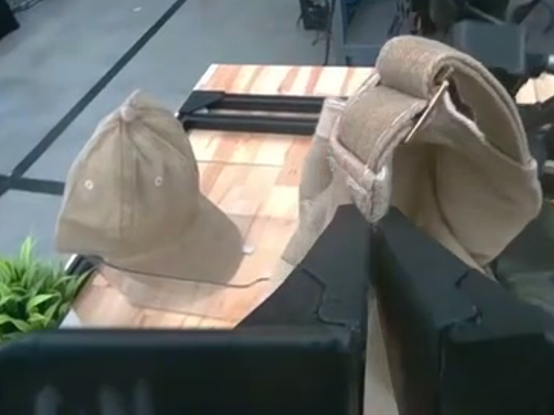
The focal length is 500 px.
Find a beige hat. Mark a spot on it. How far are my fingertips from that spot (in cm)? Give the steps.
Where the fingertips would meet: pixel (372, 231), depth ≈ 11.0 cm
Beige hat: pixel (142, 221), depth ≈ 48.6 cm
Ahead = object depth − fingertip depth = 48.6 − 11.0 = 37.6 cm
Right of the fingertips ≈ -19.1 cm
Down from the fingertips ≈ 5.7 cm
Distance = √(ahead² + right² + down²) = √(37.6² + (-19.1)² + 5.7²) = 42.6 cm
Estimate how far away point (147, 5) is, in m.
3.503
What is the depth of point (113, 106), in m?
2.554
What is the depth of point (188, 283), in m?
0.555
